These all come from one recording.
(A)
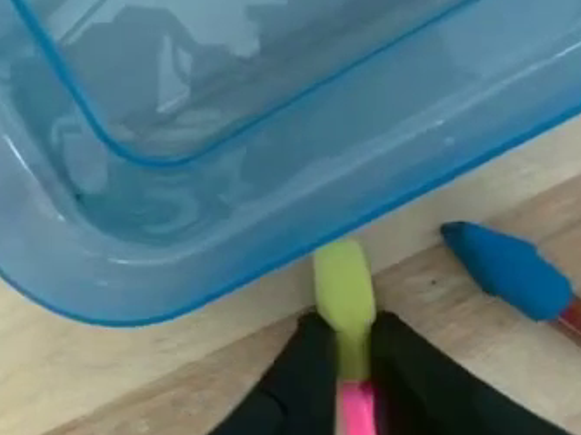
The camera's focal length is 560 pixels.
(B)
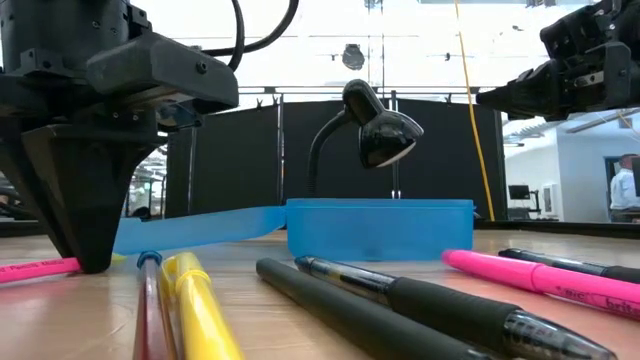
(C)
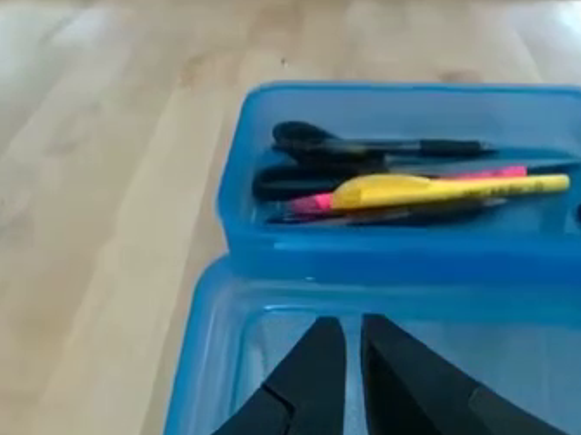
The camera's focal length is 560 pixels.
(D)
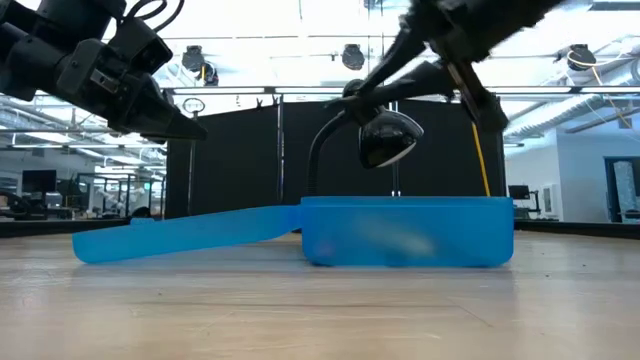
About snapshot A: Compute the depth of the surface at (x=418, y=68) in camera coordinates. 104 mm.
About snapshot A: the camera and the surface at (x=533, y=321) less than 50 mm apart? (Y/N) N.
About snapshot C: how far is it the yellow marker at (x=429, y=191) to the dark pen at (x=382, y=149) 49 mm.
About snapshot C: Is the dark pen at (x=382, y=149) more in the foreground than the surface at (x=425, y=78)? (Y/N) Y.
